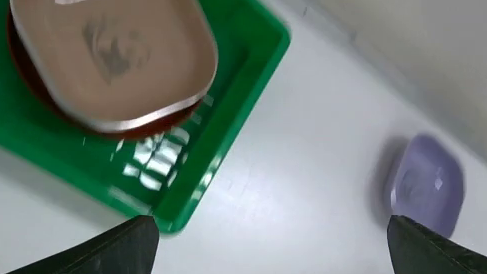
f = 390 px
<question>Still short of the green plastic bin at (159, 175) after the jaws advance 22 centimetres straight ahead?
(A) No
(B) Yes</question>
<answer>(A)</answer>
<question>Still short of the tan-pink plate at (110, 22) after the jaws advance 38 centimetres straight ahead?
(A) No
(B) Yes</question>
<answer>(A)</answer>
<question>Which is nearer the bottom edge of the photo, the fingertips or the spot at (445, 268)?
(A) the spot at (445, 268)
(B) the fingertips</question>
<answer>(A)</answer>
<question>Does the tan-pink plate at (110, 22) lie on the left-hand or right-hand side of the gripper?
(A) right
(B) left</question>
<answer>(B)</answer>
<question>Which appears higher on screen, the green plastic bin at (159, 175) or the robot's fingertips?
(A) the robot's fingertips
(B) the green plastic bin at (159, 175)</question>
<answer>(B)</answer>
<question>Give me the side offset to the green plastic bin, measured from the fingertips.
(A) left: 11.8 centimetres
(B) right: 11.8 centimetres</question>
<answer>(A)</answer>
